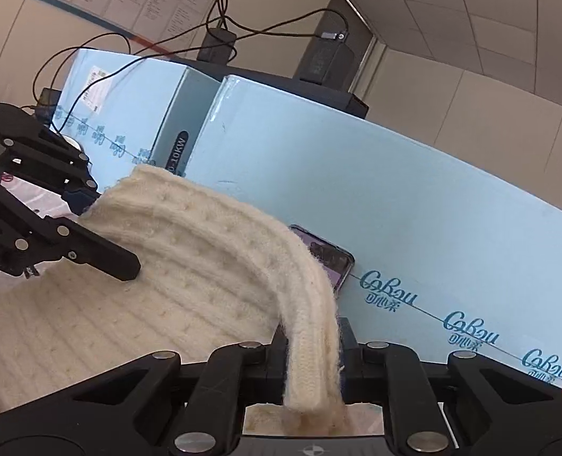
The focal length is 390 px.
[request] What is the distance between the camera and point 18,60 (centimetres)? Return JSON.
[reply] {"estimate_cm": 162}
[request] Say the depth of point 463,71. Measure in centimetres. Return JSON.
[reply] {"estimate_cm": 375}
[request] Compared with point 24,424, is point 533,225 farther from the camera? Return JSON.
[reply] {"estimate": true}
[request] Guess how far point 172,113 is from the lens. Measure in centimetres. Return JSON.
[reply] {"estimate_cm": 48}
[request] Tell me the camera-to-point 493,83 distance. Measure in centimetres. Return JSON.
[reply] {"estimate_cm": 356}
